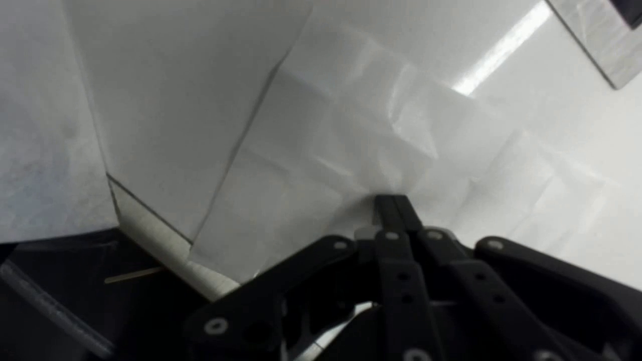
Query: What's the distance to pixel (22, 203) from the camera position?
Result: 166mm.
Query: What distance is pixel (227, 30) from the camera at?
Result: 150mm.
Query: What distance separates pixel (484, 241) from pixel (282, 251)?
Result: 92mm.
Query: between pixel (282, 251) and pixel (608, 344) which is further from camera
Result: Pixel (282, 251).
